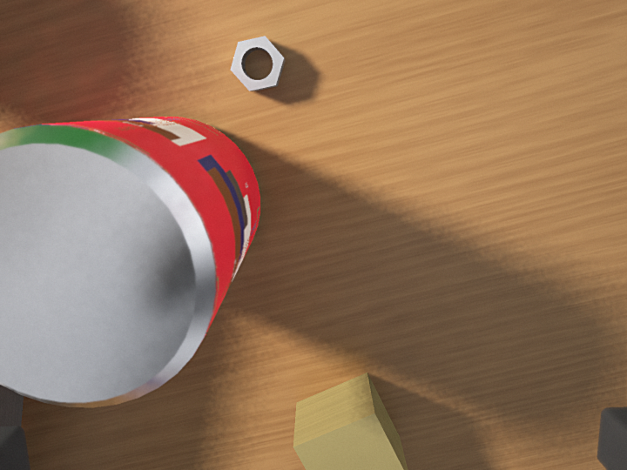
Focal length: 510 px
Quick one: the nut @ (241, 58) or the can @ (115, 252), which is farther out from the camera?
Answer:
The nut.
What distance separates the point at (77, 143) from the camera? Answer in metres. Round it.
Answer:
That's 0.12 m.
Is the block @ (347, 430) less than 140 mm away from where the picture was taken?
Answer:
no
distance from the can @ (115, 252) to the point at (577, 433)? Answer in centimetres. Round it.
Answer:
Straight line: 24 cm.
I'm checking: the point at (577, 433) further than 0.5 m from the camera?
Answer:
no
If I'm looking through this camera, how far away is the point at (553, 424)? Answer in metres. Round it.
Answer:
Around 0.26 m.
